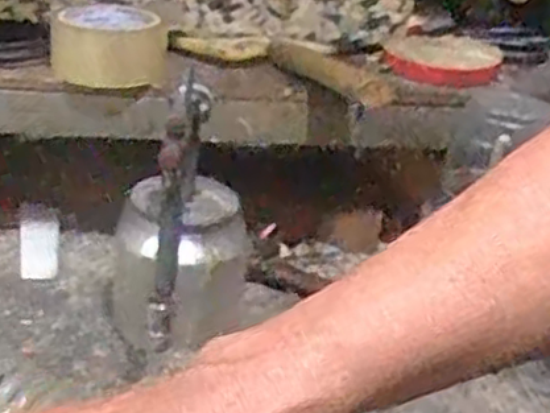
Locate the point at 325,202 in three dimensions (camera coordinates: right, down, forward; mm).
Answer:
(47, -4, 844)

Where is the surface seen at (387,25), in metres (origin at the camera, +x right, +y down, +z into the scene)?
(0.109, -0.177, 0.858)

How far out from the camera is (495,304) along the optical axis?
13.45 inches

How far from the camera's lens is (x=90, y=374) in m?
0.67

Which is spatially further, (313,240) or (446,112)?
(313,240)

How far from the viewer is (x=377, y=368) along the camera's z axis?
1.062 feet

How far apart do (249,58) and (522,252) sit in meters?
0.48

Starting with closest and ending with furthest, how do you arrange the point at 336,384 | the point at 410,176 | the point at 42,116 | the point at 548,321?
the point at 336,384 → the point at 548,321 → the point at 42,116 → the point at 410,176

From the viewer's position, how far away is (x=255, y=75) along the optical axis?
76.2cm

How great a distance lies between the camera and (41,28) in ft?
2.49

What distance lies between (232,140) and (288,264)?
0.478ft

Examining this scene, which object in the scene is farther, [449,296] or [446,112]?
[446,112]

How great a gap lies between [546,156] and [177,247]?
31.5cm

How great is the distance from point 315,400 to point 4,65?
51.7cm

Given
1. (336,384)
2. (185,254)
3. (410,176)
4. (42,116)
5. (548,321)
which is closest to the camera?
(336,384)

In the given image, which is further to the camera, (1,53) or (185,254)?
(1,53)

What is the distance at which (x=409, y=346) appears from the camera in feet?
1.08

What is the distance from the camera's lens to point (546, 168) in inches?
14.24

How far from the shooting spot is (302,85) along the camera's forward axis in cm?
76.1

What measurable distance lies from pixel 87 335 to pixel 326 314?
0.42 m

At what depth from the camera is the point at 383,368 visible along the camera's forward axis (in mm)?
324

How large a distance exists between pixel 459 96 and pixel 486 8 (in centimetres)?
21.7

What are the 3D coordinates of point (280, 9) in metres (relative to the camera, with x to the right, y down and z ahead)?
(0.005, -0.187, 0.823)
